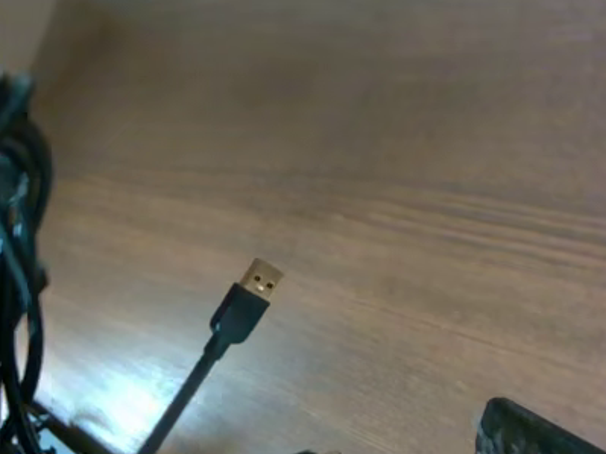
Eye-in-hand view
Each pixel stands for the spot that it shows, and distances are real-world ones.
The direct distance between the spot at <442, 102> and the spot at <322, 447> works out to 311 millimeters.
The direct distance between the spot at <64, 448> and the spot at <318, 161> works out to 433 millimeters.
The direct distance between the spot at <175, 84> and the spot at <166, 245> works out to 228 millimeters.
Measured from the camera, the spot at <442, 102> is 446 millimeters away.
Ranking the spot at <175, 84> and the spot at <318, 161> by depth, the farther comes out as the spot at <175, 84>.
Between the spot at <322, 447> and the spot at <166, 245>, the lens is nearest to the spot at <322, 447>.
